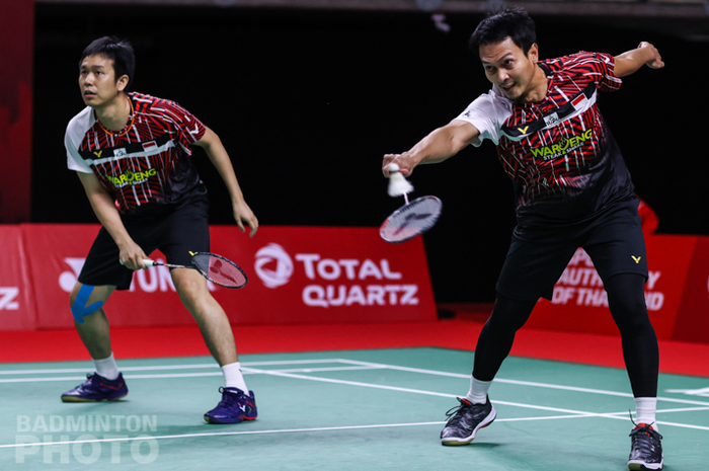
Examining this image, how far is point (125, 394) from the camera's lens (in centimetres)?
935

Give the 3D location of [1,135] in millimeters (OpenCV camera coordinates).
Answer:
(-3538, -1005, 18278)

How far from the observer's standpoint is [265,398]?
9560 mm

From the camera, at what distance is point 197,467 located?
6458 mm

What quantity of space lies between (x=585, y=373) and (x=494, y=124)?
17.4 ft

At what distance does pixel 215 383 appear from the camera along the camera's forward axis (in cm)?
1061

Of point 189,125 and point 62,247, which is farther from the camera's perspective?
point 62,247

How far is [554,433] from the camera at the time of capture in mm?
7804

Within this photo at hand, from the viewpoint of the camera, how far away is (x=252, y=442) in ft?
24.0

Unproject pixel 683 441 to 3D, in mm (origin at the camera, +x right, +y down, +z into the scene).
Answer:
(1353, 846, 7504)

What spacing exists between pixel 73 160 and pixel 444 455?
2.62 metres

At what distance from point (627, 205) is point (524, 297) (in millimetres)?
551

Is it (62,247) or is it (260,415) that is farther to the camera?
(62,247)

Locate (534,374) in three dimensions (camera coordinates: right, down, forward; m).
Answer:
(1.15, 0.88, 11.62)

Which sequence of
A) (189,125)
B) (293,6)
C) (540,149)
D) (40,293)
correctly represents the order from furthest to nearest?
(293,6) → (40,293) → (189,125) → (540,149)

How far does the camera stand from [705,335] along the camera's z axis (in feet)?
48.7

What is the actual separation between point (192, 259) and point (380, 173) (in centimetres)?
1705

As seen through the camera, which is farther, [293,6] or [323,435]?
[293,6]

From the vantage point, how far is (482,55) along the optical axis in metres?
6.60

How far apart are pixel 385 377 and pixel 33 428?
155 inches

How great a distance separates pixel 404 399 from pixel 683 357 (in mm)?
4485

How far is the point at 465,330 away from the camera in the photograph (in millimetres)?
17150

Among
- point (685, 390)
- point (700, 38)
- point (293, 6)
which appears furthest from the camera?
point (700, 38)
